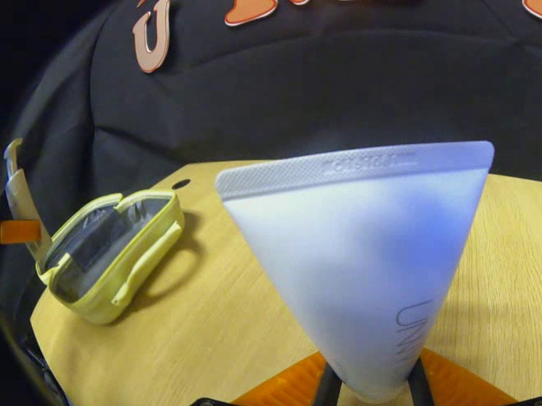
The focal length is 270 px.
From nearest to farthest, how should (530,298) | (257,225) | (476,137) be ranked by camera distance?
(257,225), (530,298), (476,137)

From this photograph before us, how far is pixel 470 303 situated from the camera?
0.201 metres

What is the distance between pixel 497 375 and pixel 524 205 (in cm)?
34.9

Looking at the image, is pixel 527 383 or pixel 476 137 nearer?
pixel 527 383

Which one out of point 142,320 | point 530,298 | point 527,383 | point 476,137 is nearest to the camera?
point 527,383

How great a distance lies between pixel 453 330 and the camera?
0.598 feet

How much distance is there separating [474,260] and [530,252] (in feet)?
0.307

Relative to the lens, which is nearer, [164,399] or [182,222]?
[164,399]

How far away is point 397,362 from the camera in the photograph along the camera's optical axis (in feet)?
0.269

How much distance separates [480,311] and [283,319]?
0.695 ft

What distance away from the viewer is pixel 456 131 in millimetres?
425

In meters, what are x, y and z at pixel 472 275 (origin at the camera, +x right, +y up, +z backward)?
(0.223, -0.087, -0.231)

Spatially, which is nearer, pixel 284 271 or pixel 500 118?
pixel 284 271

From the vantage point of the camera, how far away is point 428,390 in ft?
0.233

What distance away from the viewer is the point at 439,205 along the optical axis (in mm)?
51

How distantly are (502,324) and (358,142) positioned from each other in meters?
0.490

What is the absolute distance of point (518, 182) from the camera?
1.220 feet

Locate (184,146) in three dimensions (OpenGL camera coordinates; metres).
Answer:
(-0.262, 0.191, -0.752)

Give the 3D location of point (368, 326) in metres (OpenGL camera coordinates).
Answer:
(0.028, -0.043, -0.071)

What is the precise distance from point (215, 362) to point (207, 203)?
0.376 meters

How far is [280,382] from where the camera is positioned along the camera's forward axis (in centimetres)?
10.1

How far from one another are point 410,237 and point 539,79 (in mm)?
536

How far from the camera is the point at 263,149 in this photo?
0.693 meters
